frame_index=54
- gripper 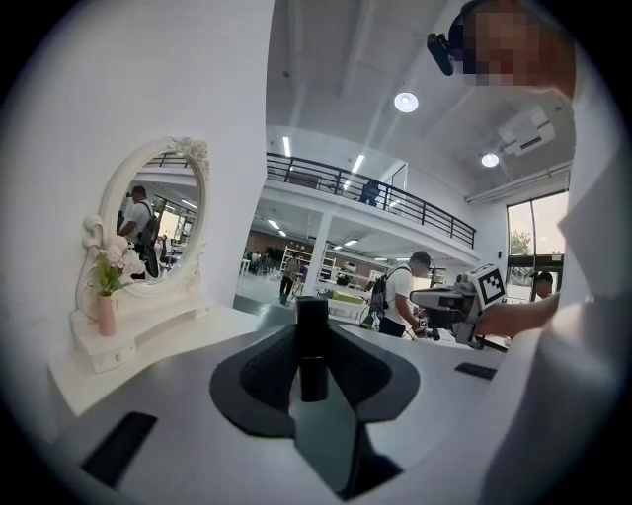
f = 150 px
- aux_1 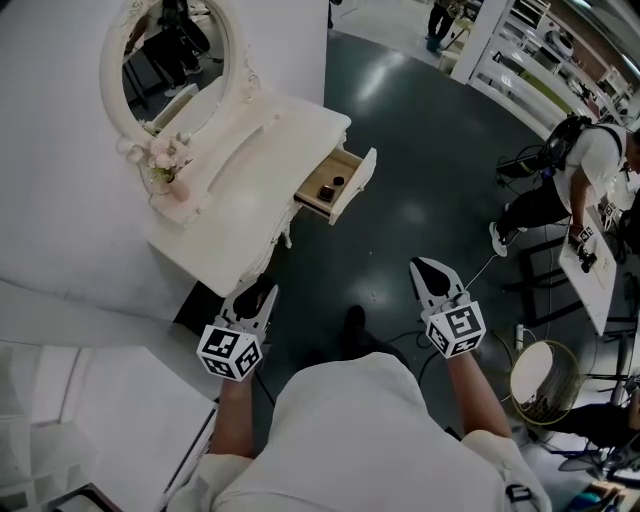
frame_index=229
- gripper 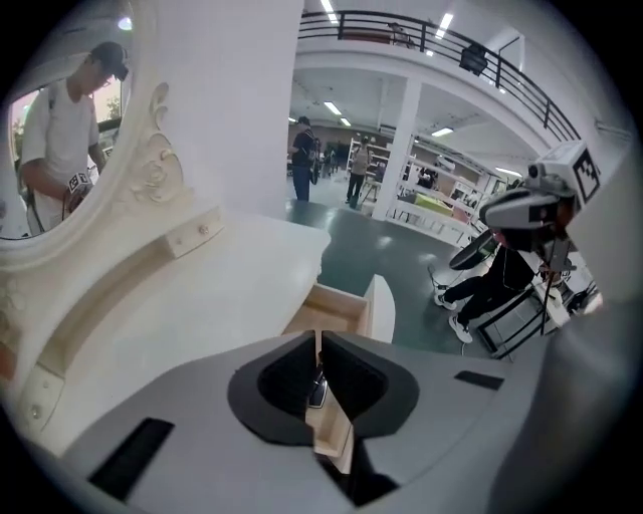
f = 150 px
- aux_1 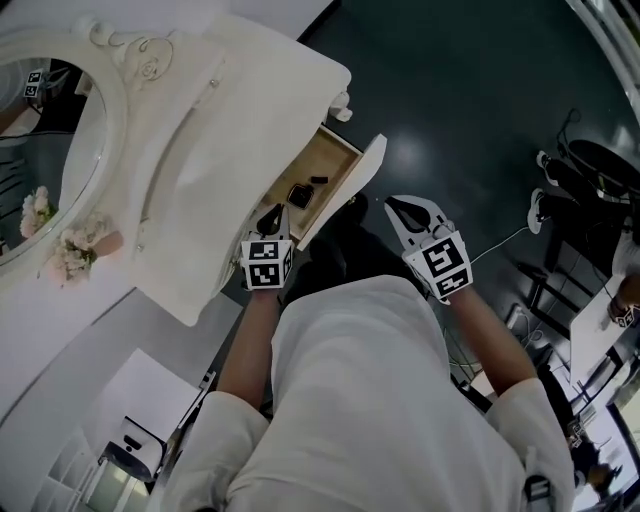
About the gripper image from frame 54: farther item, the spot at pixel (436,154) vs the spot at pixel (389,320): the spot at pixel (436,154)
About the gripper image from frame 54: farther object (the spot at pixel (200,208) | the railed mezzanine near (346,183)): the railed mezzanine near (346,183)
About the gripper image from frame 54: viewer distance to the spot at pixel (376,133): 3.11 metres
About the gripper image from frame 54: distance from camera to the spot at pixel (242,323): 0.77 metres
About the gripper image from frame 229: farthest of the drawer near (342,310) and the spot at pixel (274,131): the spot at pixel (274,131)
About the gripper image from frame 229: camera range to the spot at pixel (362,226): 2.29 metres
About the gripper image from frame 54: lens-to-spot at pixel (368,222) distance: 3.20 metres
